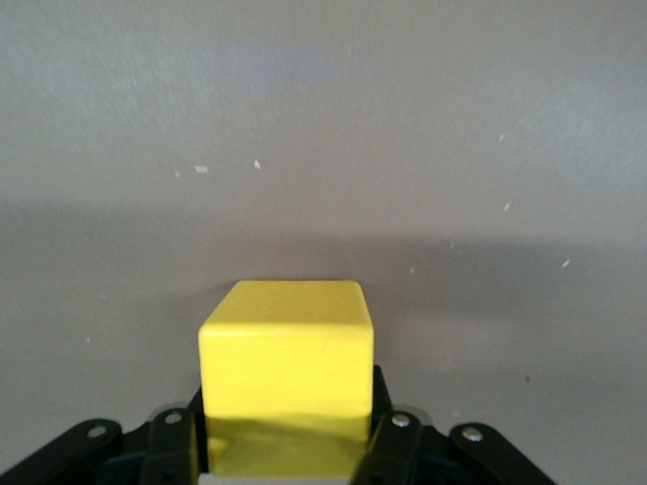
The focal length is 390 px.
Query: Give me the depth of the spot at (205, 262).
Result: 15.8 centimetres
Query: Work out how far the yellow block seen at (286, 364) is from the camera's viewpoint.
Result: 11.4 centimetres
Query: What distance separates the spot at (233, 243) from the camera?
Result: 15.7 centimetres
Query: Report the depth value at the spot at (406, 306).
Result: 16.3 centimetres
